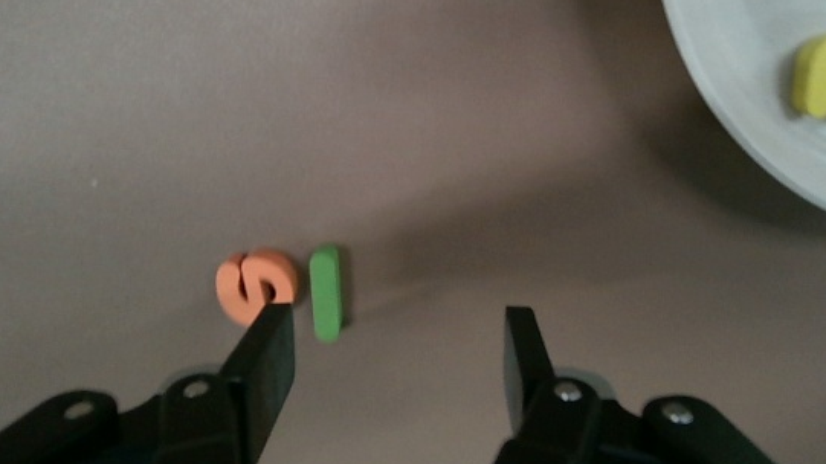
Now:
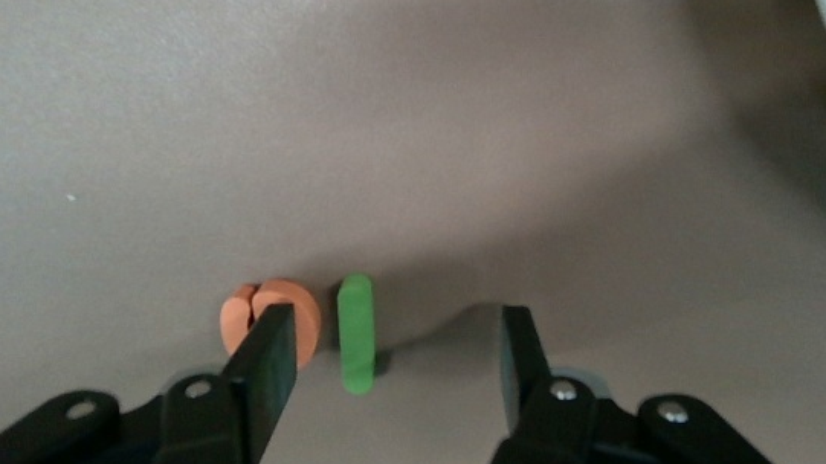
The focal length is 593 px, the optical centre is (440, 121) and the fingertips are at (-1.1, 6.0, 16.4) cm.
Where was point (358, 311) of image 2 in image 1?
[328, 273]
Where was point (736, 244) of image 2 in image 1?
[640, 227]
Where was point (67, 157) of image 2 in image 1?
[92, 150]
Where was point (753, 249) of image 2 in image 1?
[653, 231]
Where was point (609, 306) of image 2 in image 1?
[541, 276]
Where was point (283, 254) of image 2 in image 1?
[267, 228]
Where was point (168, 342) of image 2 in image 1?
[170, 305]
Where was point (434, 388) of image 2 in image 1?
[392, 336]
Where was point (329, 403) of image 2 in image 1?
[302, 351]
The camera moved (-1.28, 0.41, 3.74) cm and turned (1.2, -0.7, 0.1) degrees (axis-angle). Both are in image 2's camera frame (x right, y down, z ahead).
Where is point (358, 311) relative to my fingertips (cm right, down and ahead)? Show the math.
Match in image 1: (328, 273)
Lens distortion: small
Without the rotation = (328, 273) rotated by (-1.2, 0.7, -0.1) degrees = (335, 286)
Shift in y = 286 - 311 = -25 px
Pixels from centre = 286 - 121 = 165 px
Depth = (focal length * move down - pixels from centre * move ahead) / shift = (593 * 0.41 - 165 * 3.74) / (-25) = (243.13 - 617.1) / (-25) = -373.97 / (-25) = 15.0 cm
Right of the camera = (x - centre x) * depth / focal length = (358 - 440) * 15.0 / 593 = -2.1 cm
Down from the camera = (y - centre y) * depth / focal length = (311 - 121) * 15.0 / 593 = 4.8 cm
Offset = (right, down, depth) - fingertips = (-2.1, 4.8, 15.0) - (-1.1, 6.0, 16.4) = (-1.0, -1.2, -1.4) cm
If I closed now, would that point be between the fingertips? maybe
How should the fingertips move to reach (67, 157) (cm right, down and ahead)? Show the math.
Match in image 1: (92, 150)
Lens distortion: small
Without the rotation = (92, 150) rotated by (-1.2, 0.7, -0.1) degrees = (101, 163)
Shift in x = 101 - 67 = 34 px
Pixels from centre = 101 - 440 = -339 px
Depth = (focal length * move right - pixels from centre * move ahead) / shift = (593 * (-1.28) - (-339) * 3.74) / 34 = (-759.04 - (-1267.86)) / 34 = 508.82 / 34 = 15.0 cm
Right of the camera = (x - centre x) * depth / focal length = (67 - 440) * 15.0 / 593 = -9.4 cm
Down from the camera = (y - centre y) * depth / focal length = (157 - 121) * 15.0 / 593 = 0.9 cm
Offset = (right, down, depth) - fingertips = (-9.4, 0.9, 15.0) - (-1.1, 6.0, 16.4) = (-8.3, -5.1, -1.4) cm
If I closed now, would that point be between the fingertips? no
